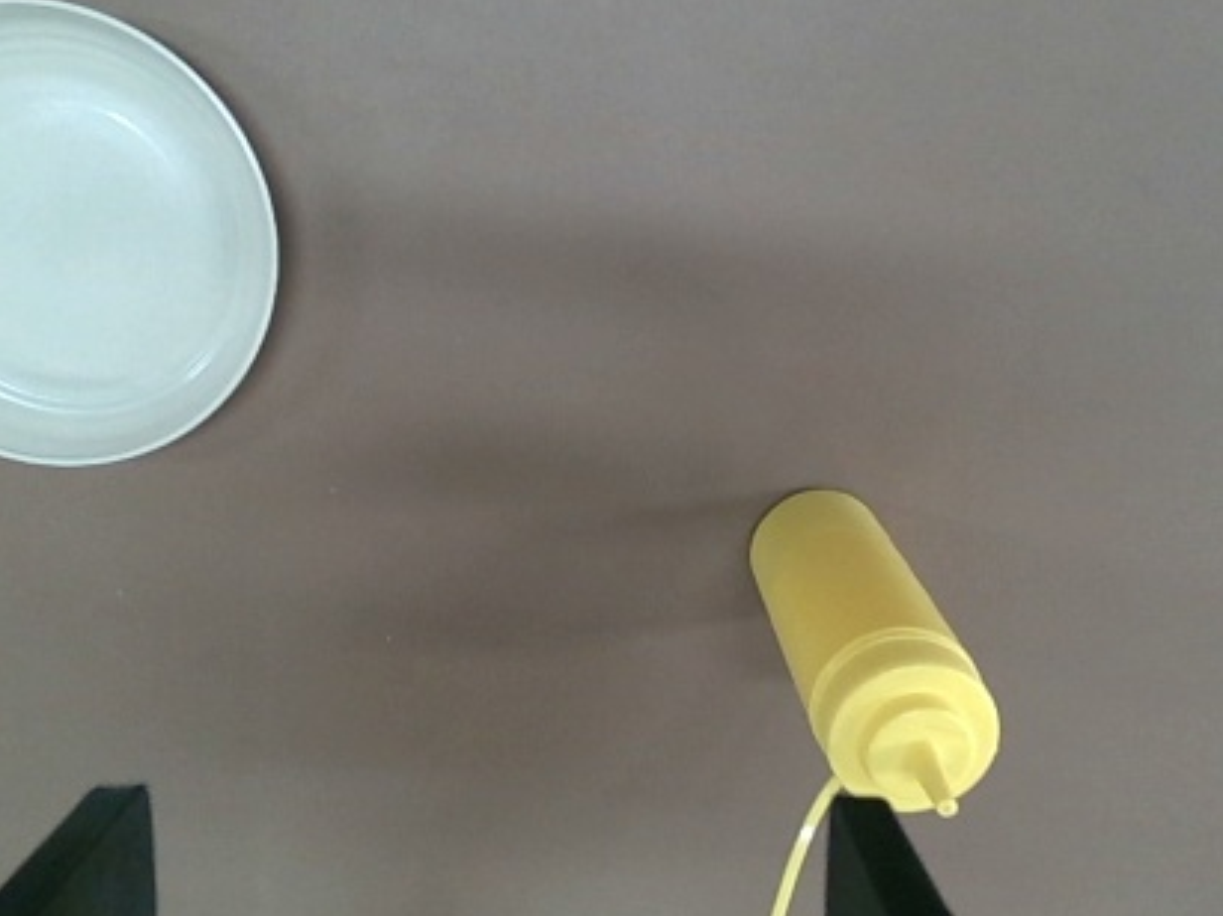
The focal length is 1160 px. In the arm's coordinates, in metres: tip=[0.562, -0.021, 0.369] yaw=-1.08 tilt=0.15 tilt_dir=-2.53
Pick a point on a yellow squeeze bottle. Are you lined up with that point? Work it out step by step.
Yellow squeeze bottle: pixel (903, 712)
Where the gripper would land: (527, 321)
Offset right in the picture ~ 0.128 m
Offset up in the picture ~ -0.107 m
Picture right, in the arm's axes = (cos(yaw), sin(yaw)) = (cos(-1.08), sin(-1.08)) = (0.471, -0.882)
Picture up, in the arm's axes = (-sin(yaw), cos(yaw)) = (0.882, 0.471)
Move = offset right * picture right + offset up * picture up = 0.128 * (0.471, -0.882) + (-0.107) * (0.882, 0.471) = (-0.034, -0.163) m
Goal = tip + move = (0.562, -0.021) + (-0.034, -0.163) = (0.528, -0.184) m
Distance to move = sqrt((-0.034)**2 + (-0.163)**2) = 0.167 m
Lined up (within 0.02 m)? 0.167 >= 0.02, so no
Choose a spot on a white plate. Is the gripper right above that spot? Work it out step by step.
White plate: pixel (43, 233)
Where the gripper would land: (527, 321)
Offset right in the picture ~ -0.209 m
Offset up in the picture ~ 0.045 m
Picture right, in the arm's axes = (cos(yaw), sin(yaw)) = (cos(-1.08), sin(-1.08)) = (0.471, -0.882)
Picture up, in the arm's axes = (-sin(yaw), cos(yaw)) = (0.882, 0.471)
Move = offset right * picture right + offset up * picture up = -0.209 * (0.471, -0.882) + 0.045 * (0.882, 0.471) = (-0.059, 0.206) m
Goal = tip + move = (0.562, -0.021) + (-0.059, 0.206) = (0.503, 0.185) m
Distance to move = sqrt((-0.059)**2 + 0.206**2) = 0.214 m
Lined up (within 0.02 m)? 0.214 >= 0.02, so no
